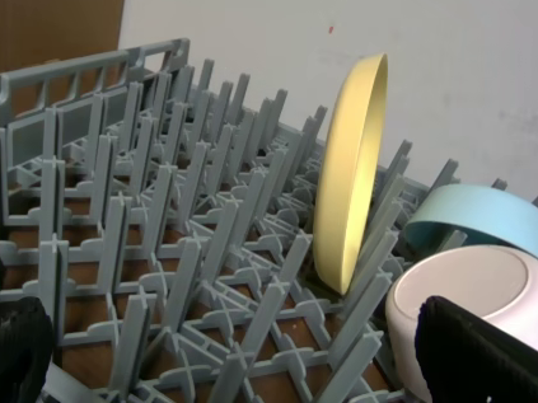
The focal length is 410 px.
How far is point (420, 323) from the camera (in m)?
0.09
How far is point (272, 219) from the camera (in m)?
0.40
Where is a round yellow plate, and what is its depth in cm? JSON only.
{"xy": [356, 127], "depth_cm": 24.4}
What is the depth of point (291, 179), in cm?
47.3
